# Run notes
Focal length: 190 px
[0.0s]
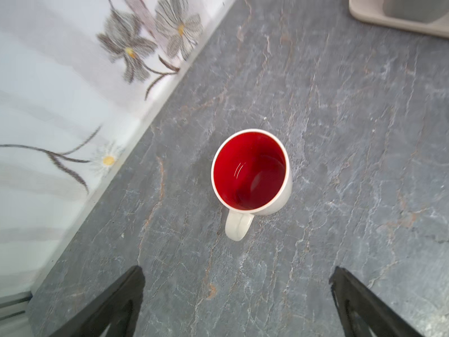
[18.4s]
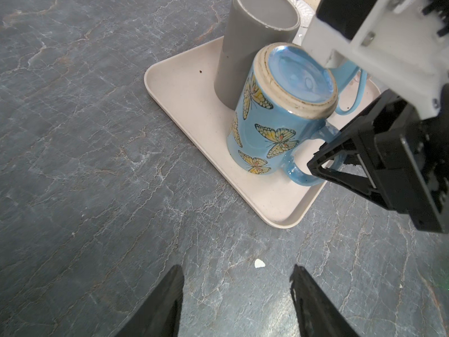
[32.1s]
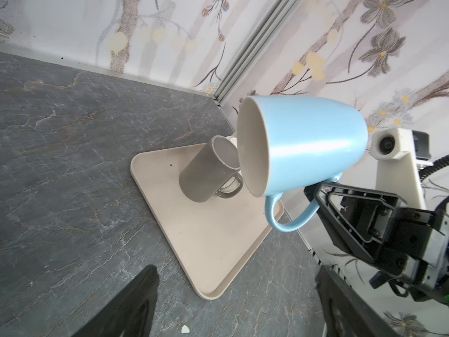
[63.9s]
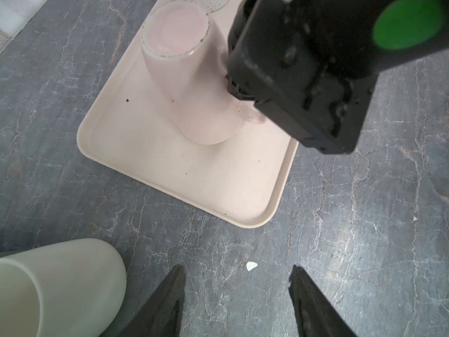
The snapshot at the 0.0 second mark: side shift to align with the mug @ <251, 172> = 2.0cm to the right
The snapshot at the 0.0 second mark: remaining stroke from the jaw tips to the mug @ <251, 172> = 17.8cm
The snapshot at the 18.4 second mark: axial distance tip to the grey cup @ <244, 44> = 17.3cm
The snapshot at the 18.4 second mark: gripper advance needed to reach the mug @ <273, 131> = 11.0cm
